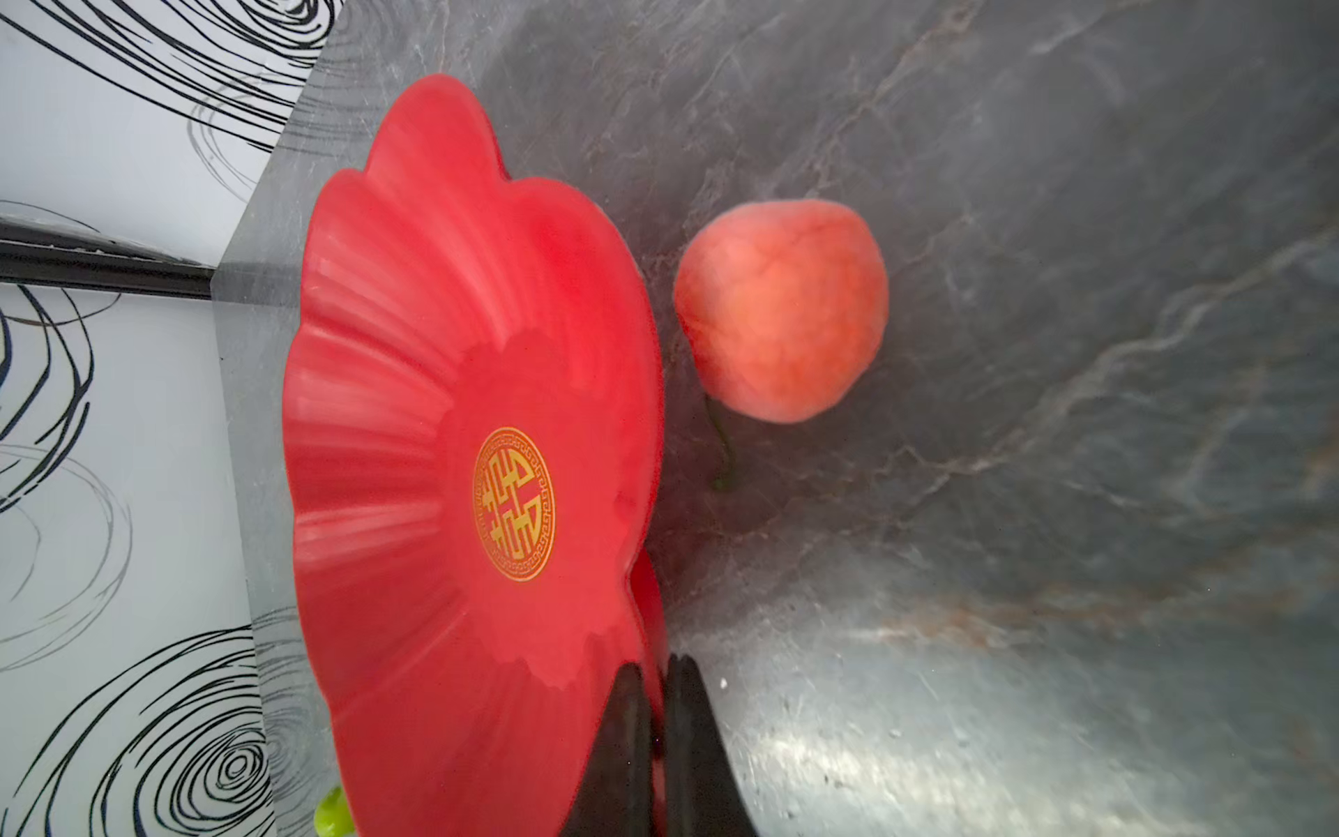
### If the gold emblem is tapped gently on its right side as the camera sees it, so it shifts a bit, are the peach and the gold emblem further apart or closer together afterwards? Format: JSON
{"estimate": "further apart"}

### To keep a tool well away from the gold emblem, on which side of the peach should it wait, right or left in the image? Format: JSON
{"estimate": "right"}

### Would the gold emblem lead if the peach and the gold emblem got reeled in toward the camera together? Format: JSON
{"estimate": "no"}

